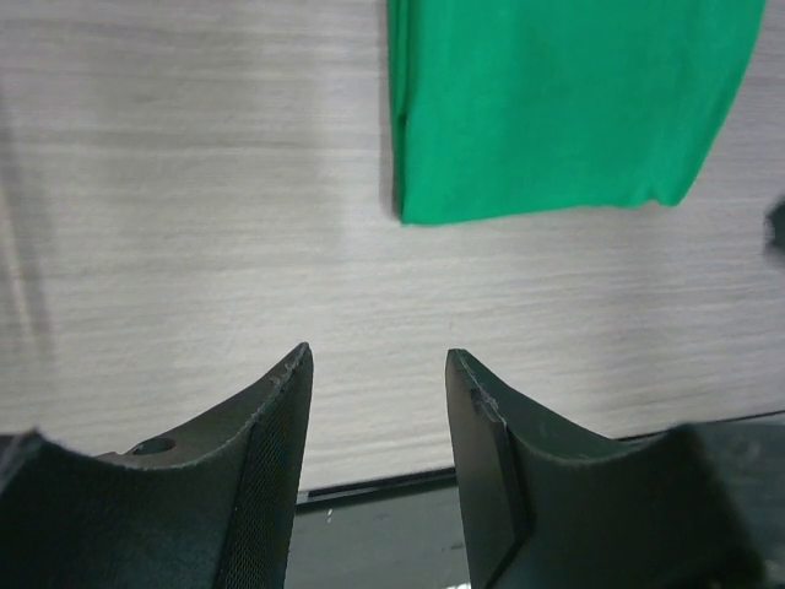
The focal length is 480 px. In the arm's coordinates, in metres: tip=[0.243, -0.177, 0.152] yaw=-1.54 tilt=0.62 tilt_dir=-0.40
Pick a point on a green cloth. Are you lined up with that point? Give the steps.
Green cloth: pixel (535, 104)
Where the gripper would land if lowered straight down: (315, 255)
Error right in the picture ≈ 0.128 m
Error up in the picture ≈ 0.083 m
Picture right, in the arm's axes = (cos(yaw), sin(yaw)) = (cos(-1.54), sin(-1.54)) = (0.031, -1.000)
Picture up, in the arm's axes = (-sin(yaw), cos(yaw)) = (1.000, 0.031)
Move = error right × picture right + error up × picture up = 0.128 × (0.031, -1.000) + 0.083 × (1.000, 0.031) = (0.087, -0.125) m
Target = tip + move = (0.243, -0.177) + (0.087, -0.125) = (0.330, -0.302) m
Length of the move = √(0.087² + (-0.125)²) = 0.152 m
Lined up (within 0.02 m)? 0.152 ≥ 0.02, so no
